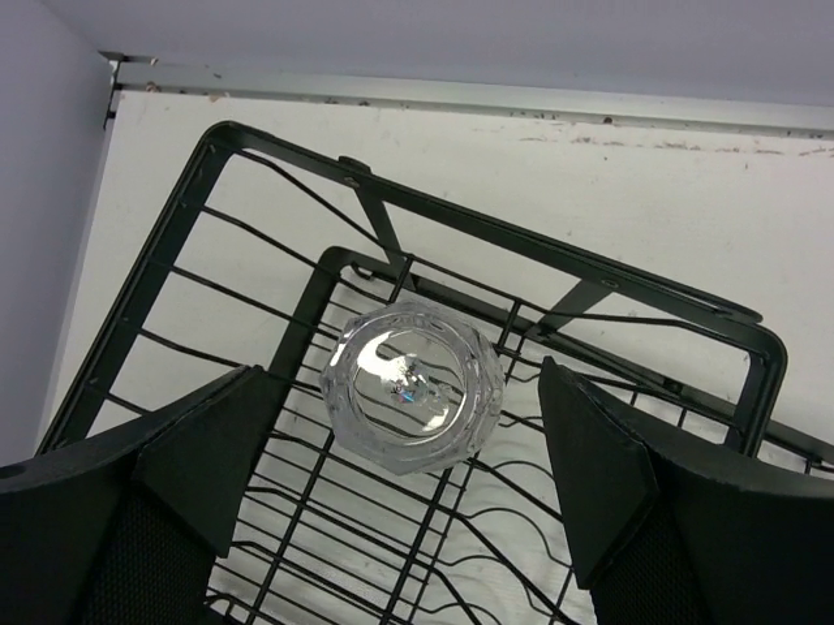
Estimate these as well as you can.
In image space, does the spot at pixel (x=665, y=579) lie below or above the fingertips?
below
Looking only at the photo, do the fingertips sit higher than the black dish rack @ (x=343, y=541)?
yes
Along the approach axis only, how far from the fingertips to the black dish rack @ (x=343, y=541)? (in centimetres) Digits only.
4.3
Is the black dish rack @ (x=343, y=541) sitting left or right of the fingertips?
left
